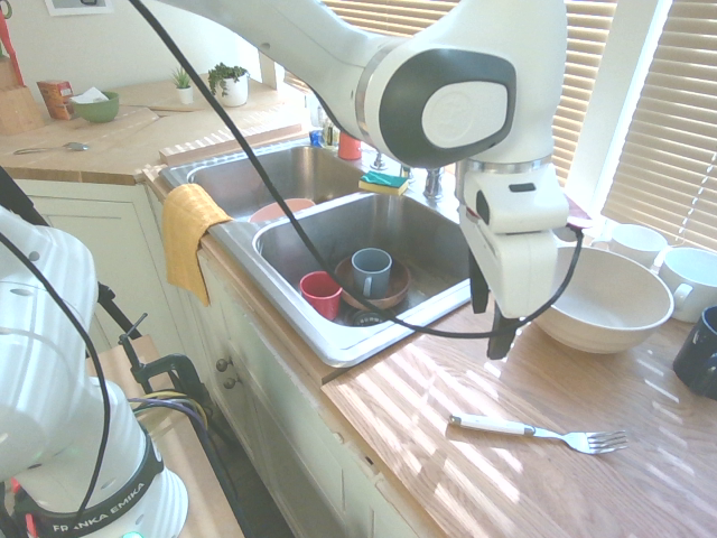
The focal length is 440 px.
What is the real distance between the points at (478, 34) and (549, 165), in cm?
13.1
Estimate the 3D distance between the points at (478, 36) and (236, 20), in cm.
17.9
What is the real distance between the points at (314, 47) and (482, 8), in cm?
13.8
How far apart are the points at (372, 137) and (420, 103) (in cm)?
5.8
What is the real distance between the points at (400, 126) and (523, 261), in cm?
14.9
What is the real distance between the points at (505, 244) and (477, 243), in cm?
10.3
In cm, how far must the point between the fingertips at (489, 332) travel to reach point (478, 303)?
4.2
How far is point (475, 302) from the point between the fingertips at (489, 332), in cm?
4.3
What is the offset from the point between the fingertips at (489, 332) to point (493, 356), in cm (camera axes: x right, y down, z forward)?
-0.8, 2.0, -4.3
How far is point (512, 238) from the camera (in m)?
0.362
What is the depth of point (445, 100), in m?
0.305
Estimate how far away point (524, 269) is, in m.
0.363
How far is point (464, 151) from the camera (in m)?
0.329
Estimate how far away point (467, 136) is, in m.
0.323
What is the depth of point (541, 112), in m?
0.355
